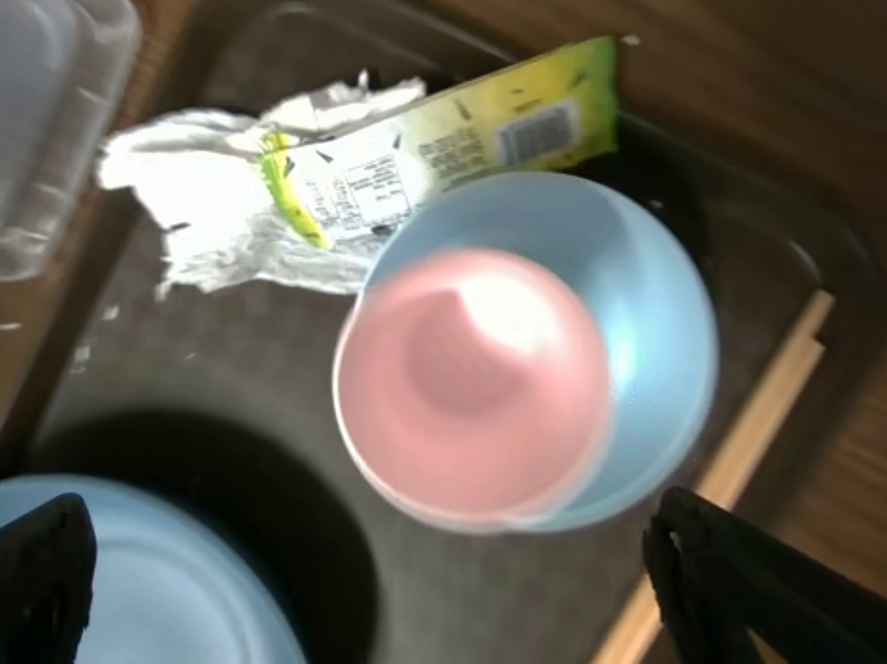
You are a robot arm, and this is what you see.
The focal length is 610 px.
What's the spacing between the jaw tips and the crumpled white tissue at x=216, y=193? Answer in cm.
around 18.2 cm
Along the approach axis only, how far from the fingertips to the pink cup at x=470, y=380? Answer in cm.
around 8.4 cm
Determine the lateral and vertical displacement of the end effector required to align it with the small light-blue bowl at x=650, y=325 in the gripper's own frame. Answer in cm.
right by 10.5 cm; down by 2.3 cm
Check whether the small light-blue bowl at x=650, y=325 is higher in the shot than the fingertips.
yes
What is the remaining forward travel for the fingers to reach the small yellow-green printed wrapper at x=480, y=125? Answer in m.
around 0.158 m
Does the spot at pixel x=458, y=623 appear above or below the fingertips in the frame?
below
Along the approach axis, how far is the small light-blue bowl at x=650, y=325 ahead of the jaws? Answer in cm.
around 13.2 cm
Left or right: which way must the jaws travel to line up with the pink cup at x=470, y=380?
right
